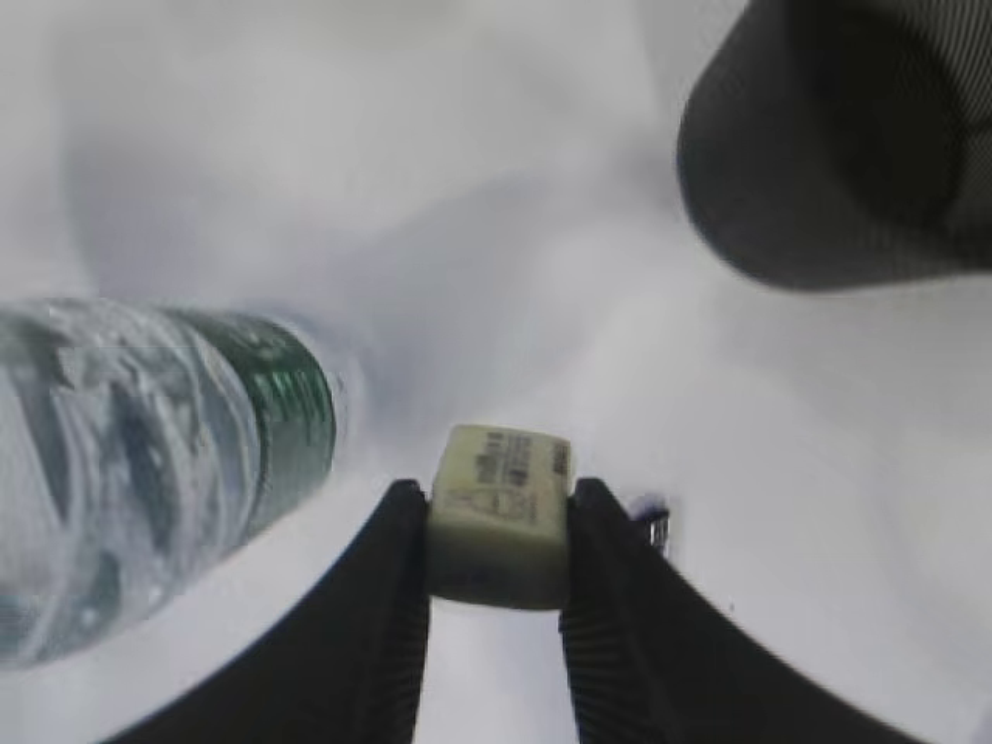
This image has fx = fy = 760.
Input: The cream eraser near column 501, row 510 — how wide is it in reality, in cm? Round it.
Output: around 2 cm
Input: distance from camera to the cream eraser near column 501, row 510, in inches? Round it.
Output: around 4 in
